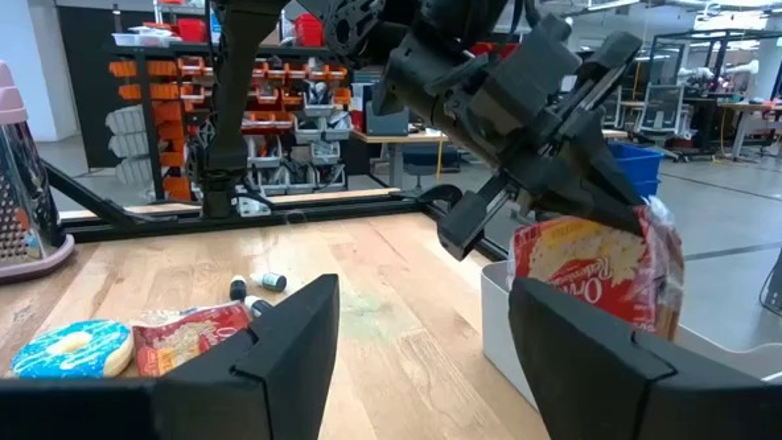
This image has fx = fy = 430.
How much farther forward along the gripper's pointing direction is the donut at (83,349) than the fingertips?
19.4 cm
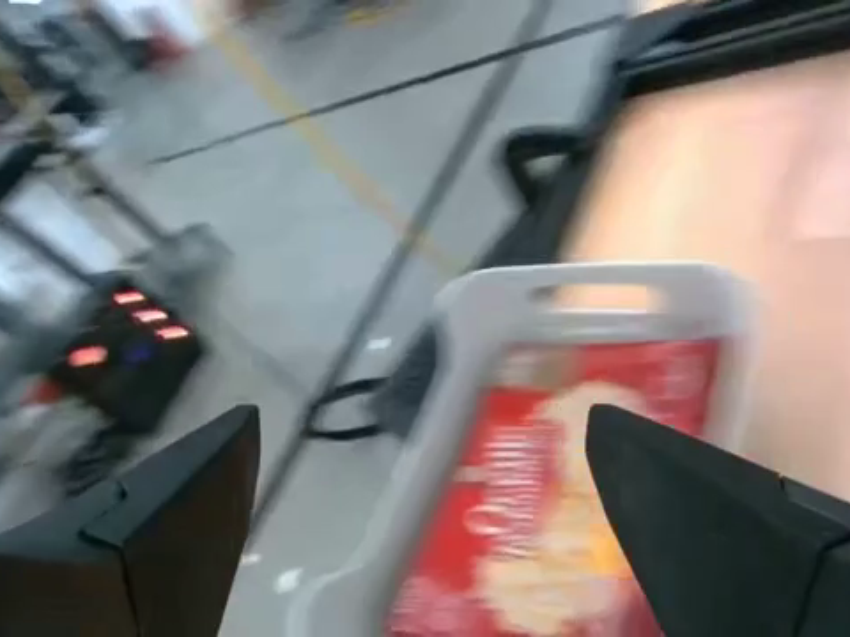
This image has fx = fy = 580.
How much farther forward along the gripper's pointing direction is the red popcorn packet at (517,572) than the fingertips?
8.3 cm
